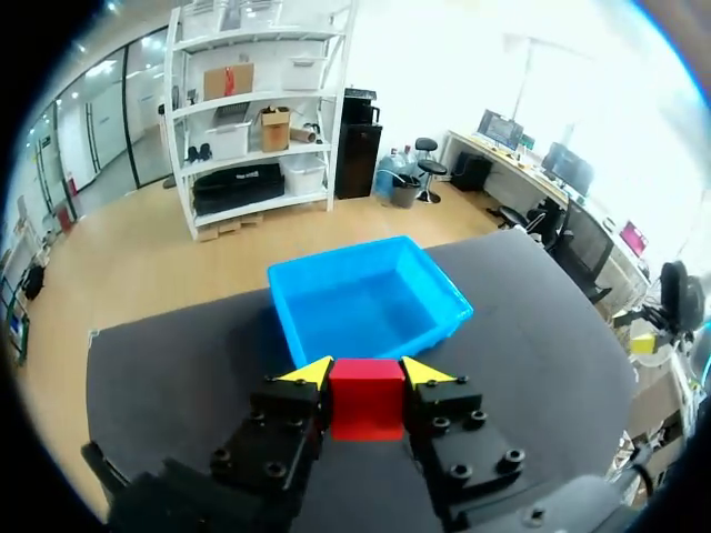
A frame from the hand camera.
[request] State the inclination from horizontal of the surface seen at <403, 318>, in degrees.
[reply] approximately 1°
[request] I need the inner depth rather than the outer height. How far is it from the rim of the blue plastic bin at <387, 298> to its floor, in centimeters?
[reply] approximately 6.9 cm
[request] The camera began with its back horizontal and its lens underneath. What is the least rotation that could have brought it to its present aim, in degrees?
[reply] approximately 46°
